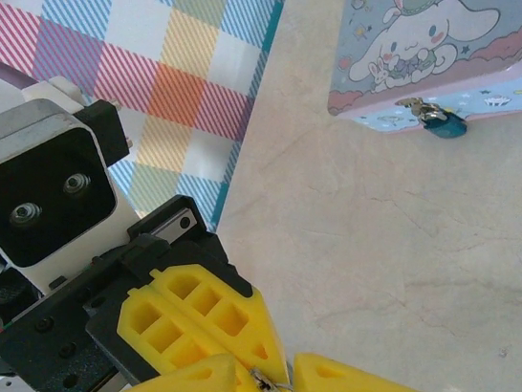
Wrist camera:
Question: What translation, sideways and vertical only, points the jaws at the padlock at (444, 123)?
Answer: Right 5.9 inches and up 0.6 inches.

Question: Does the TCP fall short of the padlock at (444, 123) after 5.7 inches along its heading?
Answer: Yes.

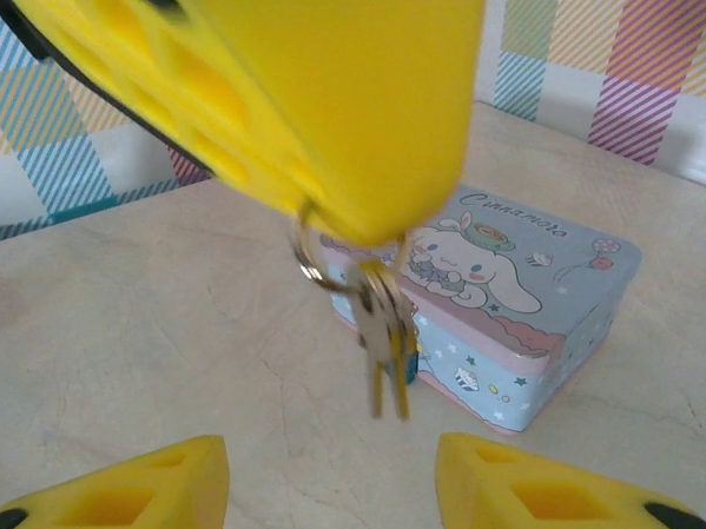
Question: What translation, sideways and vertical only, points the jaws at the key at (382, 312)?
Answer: Right 0.3 inches and up 1.6 inches.

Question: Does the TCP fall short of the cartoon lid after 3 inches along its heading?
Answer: Yes.

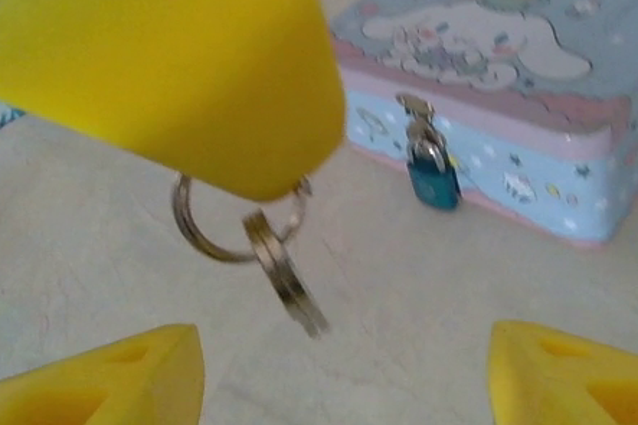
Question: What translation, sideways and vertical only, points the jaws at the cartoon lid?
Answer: Right 3.4 inches and up 0.0 inches.

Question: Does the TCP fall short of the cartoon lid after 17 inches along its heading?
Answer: No.

